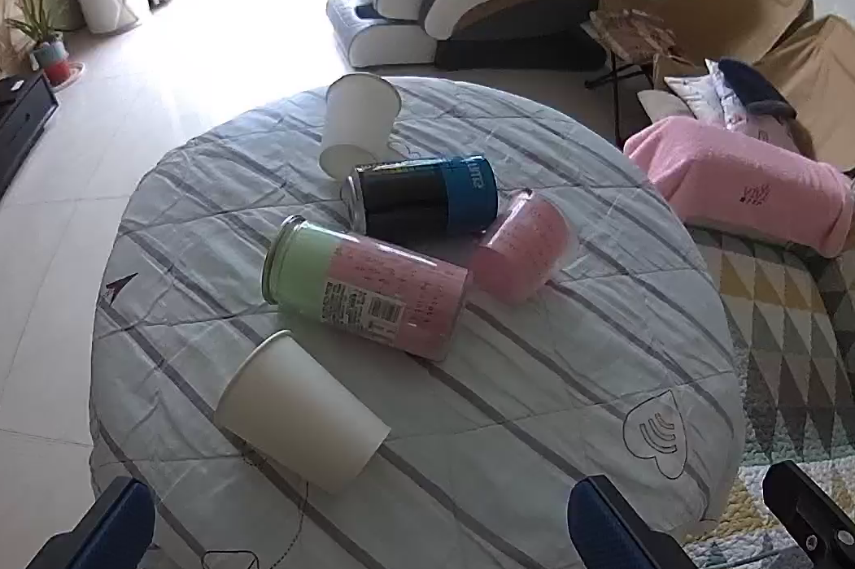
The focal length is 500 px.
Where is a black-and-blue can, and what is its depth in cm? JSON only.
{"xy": [426, 196], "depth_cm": 36.5}
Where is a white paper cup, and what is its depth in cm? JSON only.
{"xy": [300, 415], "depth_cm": 27.5}
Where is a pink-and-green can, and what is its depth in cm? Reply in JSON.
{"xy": [369, 297], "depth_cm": 31.6}
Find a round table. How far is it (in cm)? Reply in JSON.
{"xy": [532, 533], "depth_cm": 29.0}
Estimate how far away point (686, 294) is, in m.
0.38
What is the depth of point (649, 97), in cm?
114.2
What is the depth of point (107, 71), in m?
1.83
